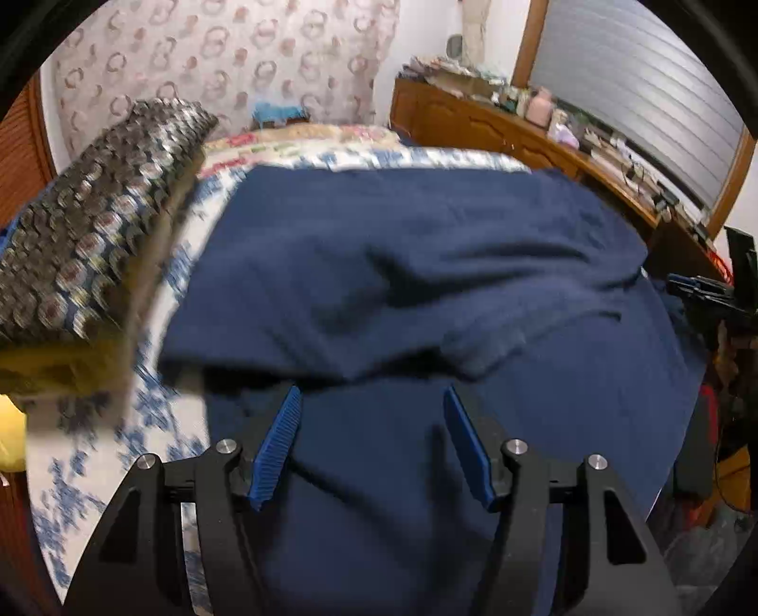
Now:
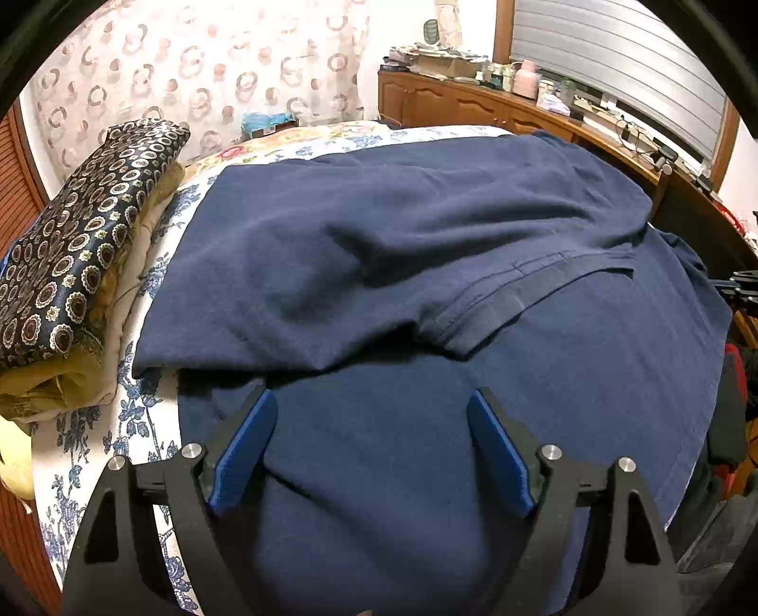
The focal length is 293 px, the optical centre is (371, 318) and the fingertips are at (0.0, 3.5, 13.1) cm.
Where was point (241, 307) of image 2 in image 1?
[277, 313]
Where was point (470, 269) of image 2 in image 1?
[483, 300]
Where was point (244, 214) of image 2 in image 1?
[277, 219]
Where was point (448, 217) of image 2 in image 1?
[467, 249]
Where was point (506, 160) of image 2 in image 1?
[519, 198]
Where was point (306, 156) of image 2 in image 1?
[330, 164]
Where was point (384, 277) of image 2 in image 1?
[408, 299]
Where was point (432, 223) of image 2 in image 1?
[453, 254]
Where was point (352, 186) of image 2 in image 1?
[380, 206]
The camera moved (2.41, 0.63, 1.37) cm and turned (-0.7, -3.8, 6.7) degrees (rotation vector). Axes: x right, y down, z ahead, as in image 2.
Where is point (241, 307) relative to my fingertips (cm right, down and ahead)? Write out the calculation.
Same point in image 1: (277, 313)
Lens distortion: too large to triangulate
Depth: about 11.9 cm
Right of the camera: about -5.7 cm
Down from the camera: about -0.4 cm
From the fingertips = (right, down, depth) - fingertips = (-5.7, -0.4, 11.9) - (0.0, 3.5, 13.1) = (-5.7, -3.9, -1.2) cm
Between the fingers? no
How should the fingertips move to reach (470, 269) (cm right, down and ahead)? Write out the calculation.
Same point in image 1: (483, 300)
Lens distortion: small
Corrected for the turn = (483, 300) rotated by (0.7, 3.8, -6.7) degrees = (503, 281)
Shift in x = 503 - 470 = 33 px
Pixels from centre = 503 - 371 = 132 px
Depth = (focal length * move right - pixels from centre * move ahead) / shift = (293 * 2.41 - 132 * 1.37) / 33 = (706.13 - 180.84) / 33 = 525.29 / 33 = 15.9 cm
Right of the camera: about 5.6 cm
Down from the camera: about -2.8 cm
From the fingertips = (right, down, depth) - fingertips = (5.6, -2.8, 15.9) - (0.0, 3.5, 13.1) = (5.6, -6.3, 2.8) cm
Between the fingers? no
